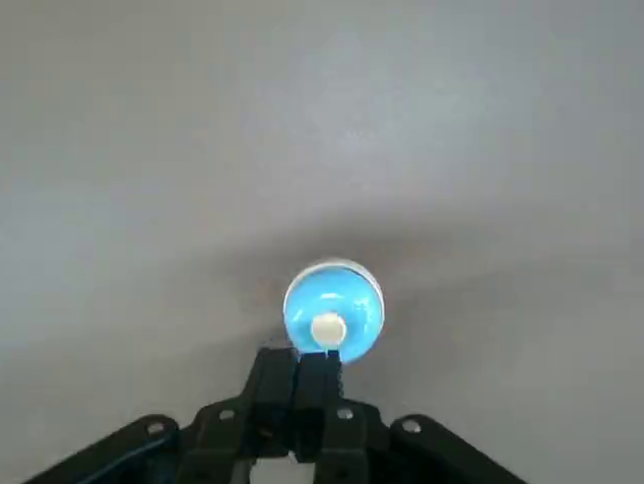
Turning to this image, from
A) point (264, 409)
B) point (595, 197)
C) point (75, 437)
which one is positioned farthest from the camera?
point (75, 437)

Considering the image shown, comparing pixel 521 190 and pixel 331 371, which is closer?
pixel 331 371

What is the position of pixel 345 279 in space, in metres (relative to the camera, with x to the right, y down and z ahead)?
(0.014, 0.022, 0.228)

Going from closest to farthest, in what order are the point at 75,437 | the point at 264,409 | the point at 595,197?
the point at 264,409 < the point at 595,197 < the point at 75,437

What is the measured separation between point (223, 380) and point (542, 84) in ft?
0.884

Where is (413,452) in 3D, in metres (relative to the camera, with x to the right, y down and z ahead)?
(0.022, 0.050, 0.092)

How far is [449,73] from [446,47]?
1.4cm

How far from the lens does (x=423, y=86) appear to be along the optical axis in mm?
227

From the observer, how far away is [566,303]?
0.787 ft

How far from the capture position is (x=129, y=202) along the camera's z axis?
25.2 cm

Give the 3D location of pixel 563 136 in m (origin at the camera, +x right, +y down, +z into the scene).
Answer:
(0.139, -0.061, 0.225)

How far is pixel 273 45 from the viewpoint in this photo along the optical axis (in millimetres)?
230

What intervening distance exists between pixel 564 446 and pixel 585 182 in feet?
0.566

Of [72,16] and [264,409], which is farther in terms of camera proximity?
[72,16]

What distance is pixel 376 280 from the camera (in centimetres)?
24.7

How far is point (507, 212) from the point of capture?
0.768ft

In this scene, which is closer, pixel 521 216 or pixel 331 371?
pixel 331 371

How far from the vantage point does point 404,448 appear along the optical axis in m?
0.094

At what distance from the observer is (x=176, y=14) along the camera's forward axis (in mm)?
232

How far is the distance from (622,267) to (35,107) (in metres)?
0.376

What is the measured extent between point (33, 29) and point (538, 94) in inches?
11.91

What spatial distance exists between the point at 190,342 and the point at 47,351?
10.5 cm

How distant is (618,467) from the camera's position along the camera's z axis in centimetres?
25.4
